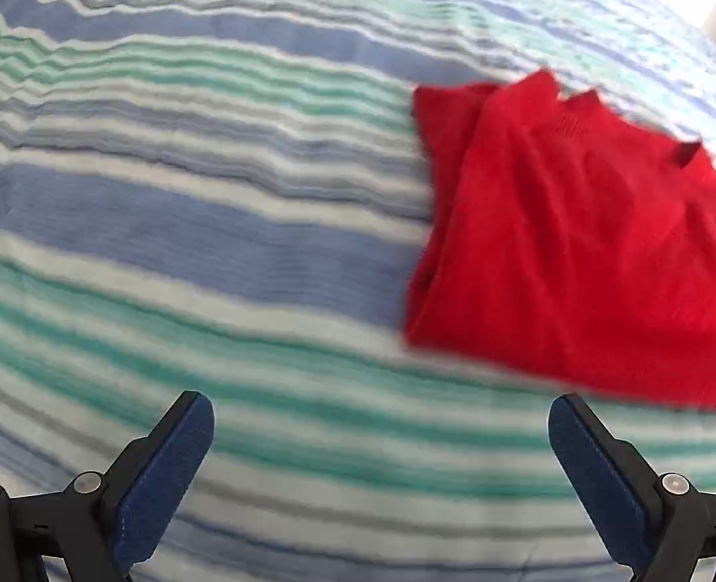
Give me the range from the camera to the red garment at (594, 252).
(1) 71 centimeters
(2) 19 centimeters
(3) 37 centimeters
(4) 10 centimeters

2

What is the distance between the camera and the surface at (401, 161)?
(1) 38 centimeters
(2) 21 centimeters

2

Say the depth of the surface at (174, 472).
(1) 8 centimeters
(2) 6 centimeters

1

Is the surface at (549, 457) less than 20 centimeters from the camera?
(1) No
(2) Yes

2

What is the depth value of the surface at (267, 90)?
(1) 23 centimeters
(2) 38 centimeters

1

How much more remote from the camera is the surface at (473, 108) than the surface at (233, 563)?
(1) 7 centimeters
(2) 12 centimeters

2

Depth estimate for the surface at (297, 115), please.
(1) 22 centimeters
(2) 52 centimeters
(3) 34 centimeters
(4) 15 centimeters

1

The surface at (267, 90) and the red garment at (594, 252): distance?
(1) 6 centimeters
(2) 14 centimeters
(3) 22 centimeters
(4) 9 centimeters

3

